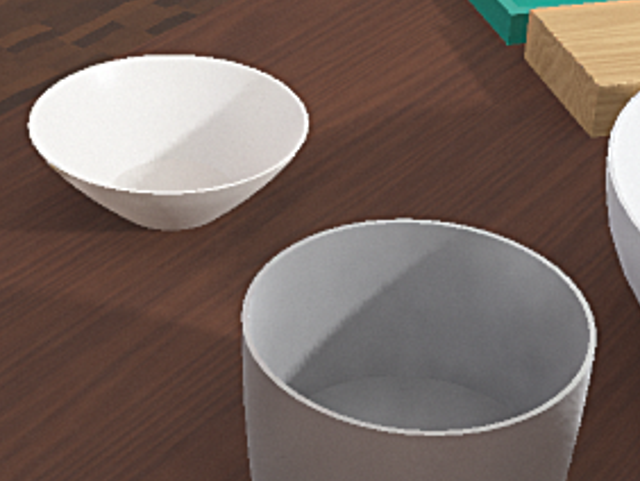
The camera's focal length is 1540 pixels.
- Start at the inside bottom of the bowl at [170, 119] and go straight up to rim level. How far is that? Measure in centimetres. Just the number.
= 3.5
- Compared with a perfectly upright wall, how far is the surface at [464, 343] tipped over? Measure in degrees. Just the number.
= 4
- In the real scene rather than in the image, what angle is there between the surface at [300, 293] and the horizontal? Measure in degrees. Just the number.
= 88
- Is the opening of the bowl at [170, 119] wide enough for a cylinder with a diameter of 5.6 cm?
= yes
